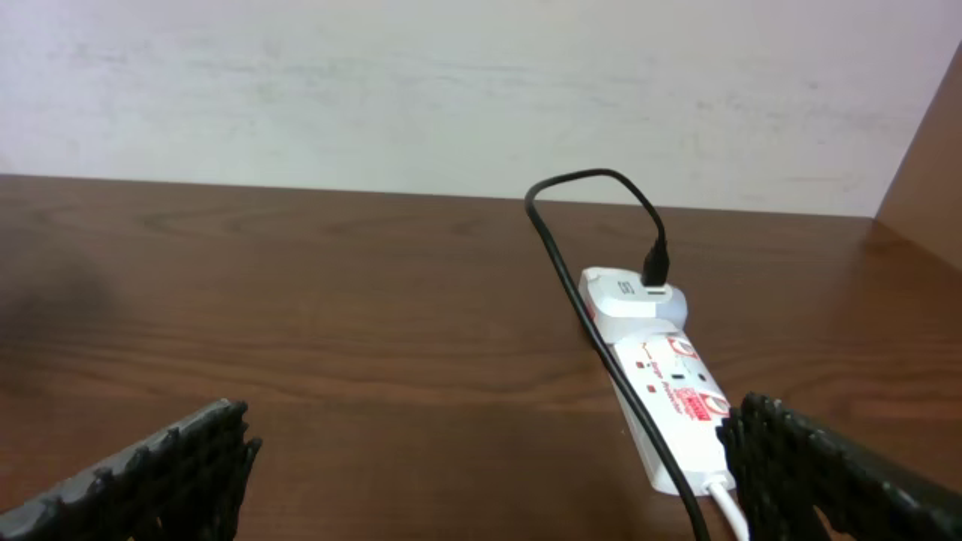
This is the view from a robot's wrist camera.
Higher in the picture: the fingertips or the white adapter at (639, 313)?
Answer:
the white adapter at (639, 313)
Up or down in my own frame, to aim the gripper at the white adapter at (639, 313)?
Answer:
down
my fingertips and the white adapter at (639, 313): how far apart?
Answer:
276 millimetres
